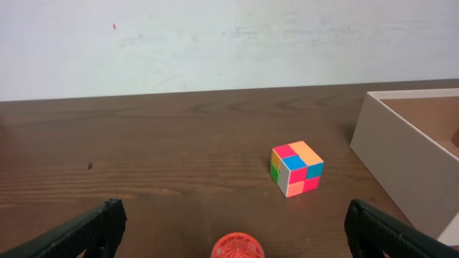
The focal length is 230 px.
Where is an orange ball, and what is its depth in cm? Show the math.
Position in the image: (237, 246)
Edges: (214, 245), (260, 245)
Apparent size = 260 - 214 = 46 px
True size ≈ 4.6 cm
Distance = focal length * true size / apparent size = 230 * 4.6 / 46 = 23.0 cm
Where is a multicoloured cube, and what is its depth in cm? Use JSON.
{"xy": [296, 168], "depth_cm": 28.6}
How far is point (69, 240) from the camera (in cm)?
6.8
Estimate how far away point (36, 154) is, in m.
0.40
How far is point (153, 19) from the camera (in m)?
0.51
